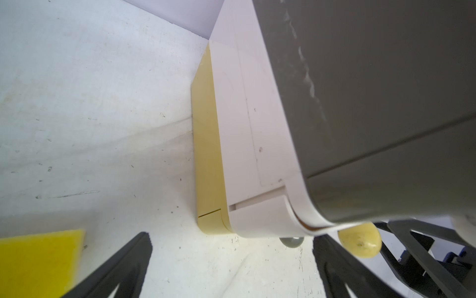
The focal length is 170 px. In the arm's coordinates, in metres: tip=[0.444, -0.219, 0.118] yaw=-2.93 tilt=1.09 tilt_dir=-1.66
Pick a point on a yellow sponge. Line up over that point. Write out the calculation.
Yellow sponge: pixel (38, 259)
Spot straight below the gripper: (186, 246)
Error right in the image ~ -0.102 m
Error up in the image ~ -0.009 m
Image right, in the arm's axes = (cos(yaw), sin(yaw)) = (cos(-2.93), sin(-2.93)) = (-0.978, -0.210)
Image up, in the arm's axes = (-sin(yaw), cos(yaw)) = (0.210, -0.978)
Move = error right * image right + error up * image up = -0.102 * (-0.978, -0.210) + (-0.009) * (0.210, -0.978) = (0.098, 0.030) m
Target = tip + move = (0.444, -0.219) + (0.098, 0.030) = (0.542, -0.189) m
Distance to move = sqrt(0.098**2 + 0.030**2) = 0.102 m
Lined up before the move (within 0.02 m)? 0.102 >= 0.02, so no
